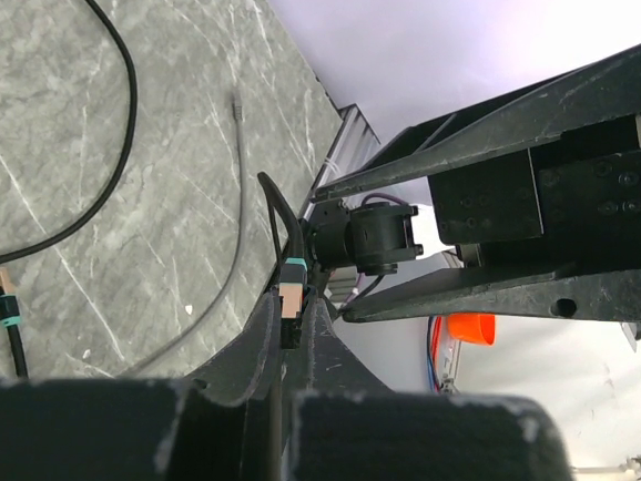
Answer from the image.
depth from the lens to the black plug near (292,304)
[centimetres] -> Around 13 centimetres
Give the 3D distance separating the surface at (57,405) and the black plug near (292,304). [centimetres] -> Around 10 centimetres
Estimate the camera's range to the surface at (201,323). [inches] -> Around 18 inches
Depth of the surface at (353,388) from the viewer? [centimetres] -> Around 7 centimetres
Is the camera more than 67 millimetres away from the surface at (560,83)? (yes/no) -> Yes
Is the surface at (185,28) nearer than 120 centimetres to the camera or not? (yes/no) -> Yes
